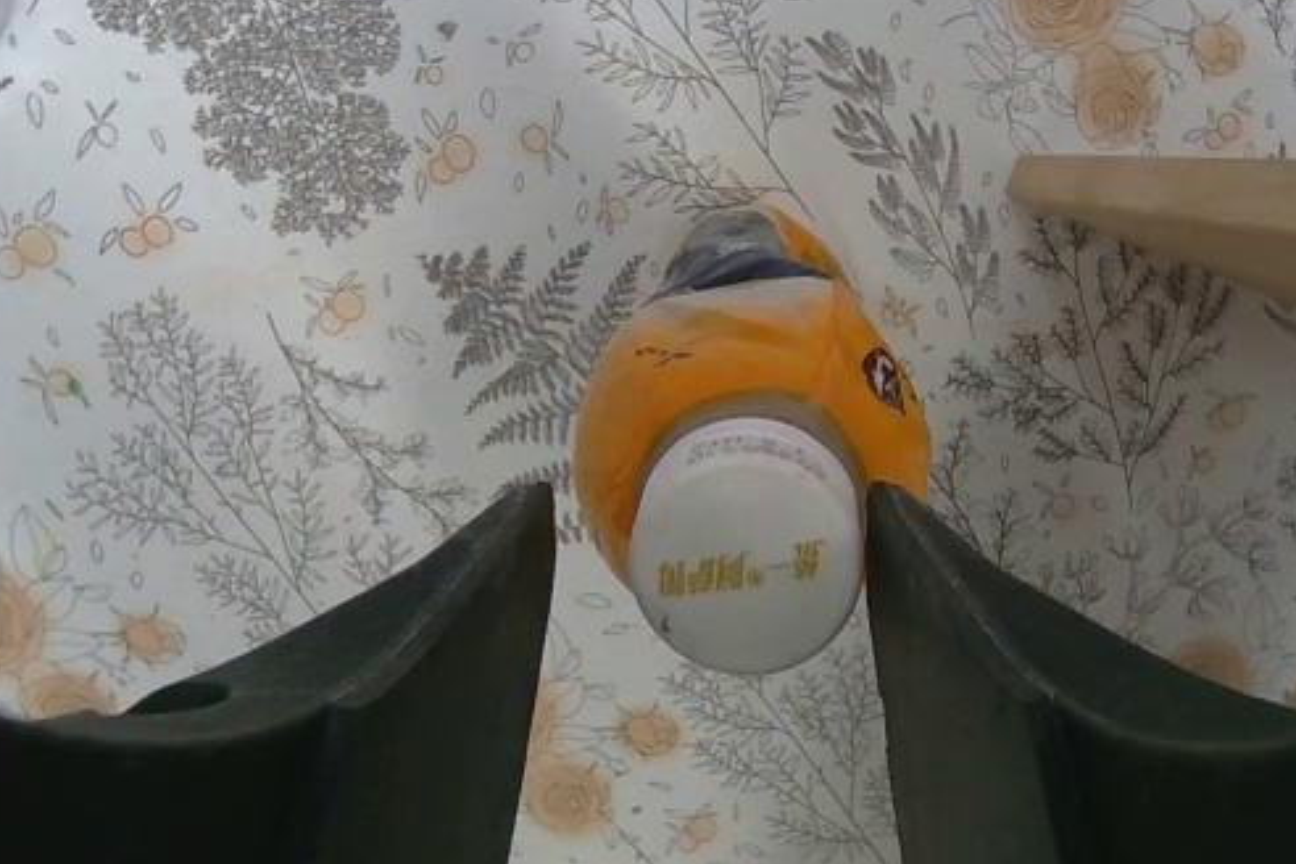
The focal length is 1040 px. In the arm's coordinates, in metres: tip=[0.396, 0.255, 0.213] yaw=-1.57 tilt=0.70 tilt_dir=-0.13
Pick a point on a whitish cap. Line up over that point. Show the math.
Whitish cap: pixel (744, 538)
Going straight down, the gripper lands at: (707, 505)
Offset right in the picture ≈ 0.003 m
Offset up in the picture ≈ 0.001 m
Picture right, in the arm's axes = (cos(yaw), sin(yaw)) = (cos(-1.57), sin(-1.57)) = (0.001, -1.000)
Picture up, in the arm's axes = (-sin(yaw), cos(yaw)) = (1.000, 0.001)
Move = offset right * picture right + offset up * picture up = 0.003 * (0.001, -1.000) + 0.001 * (1.000, 0.001) = (0.001, -0.003) m
Goal = tip + move = (0.396, 0.255) + (0.001, -0.003) = (0.397, 0.252) m
Distance to move = sqrt(0.001^2 + (-0.003)^2) = 0.003 m
Lined up before moving (within 0.02 m)? 0.003 < 0.02, so yes
